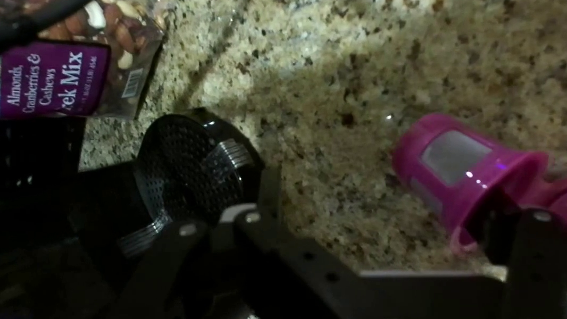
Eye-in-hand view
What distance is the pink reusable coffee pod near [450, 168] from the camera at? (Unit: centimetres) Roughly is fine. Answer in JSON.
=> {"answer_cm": 14}
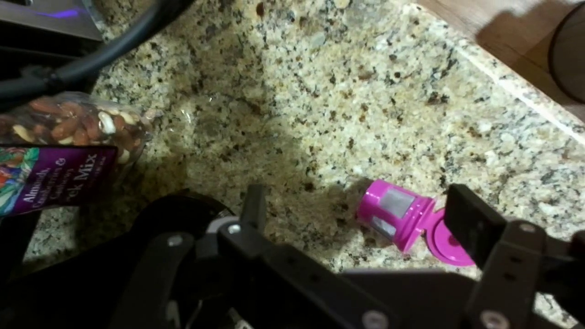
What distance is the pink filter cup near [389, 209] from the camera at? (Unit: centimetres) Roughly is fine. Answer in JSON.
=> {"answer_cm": 24}
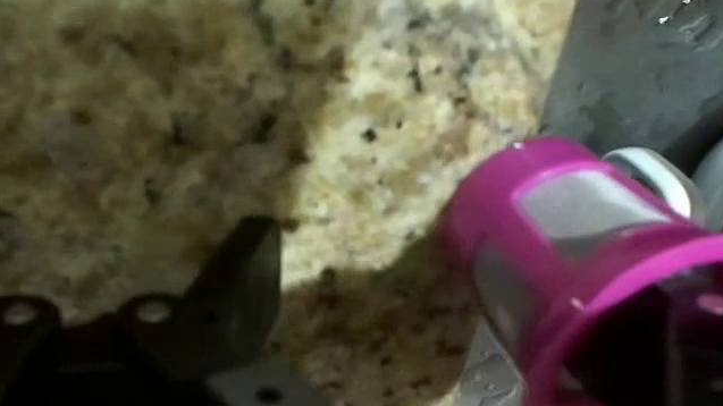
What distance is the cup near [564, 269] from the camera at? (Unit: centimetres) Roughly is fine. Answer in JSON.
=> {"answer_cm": 15}
